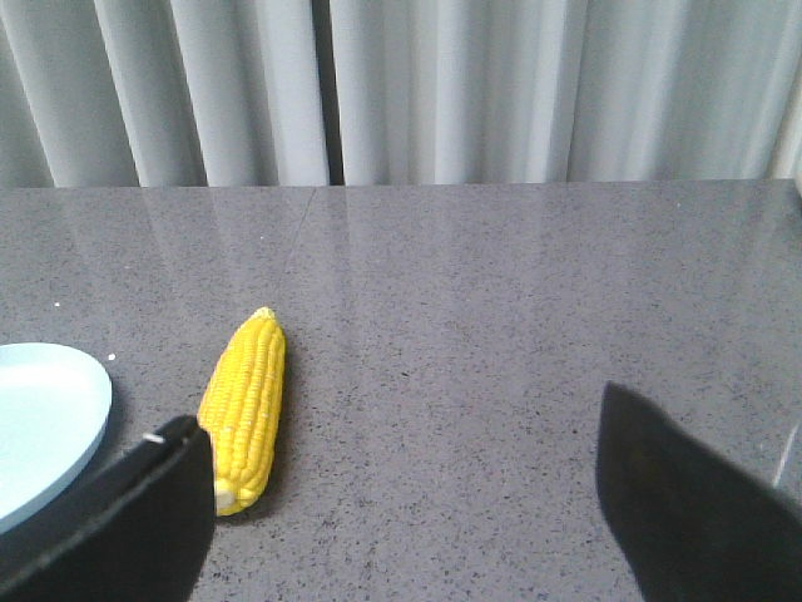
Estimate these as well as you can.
(1) Is the pixel column number of the corn lower than that of the image's centre column?
Options: yes | no
Solution: yes
(2) Does a rightward nudge carry the corn away from the centre or toward the centre of the image?
Options: toward the centre | away from the centre
Solution: toward the centre
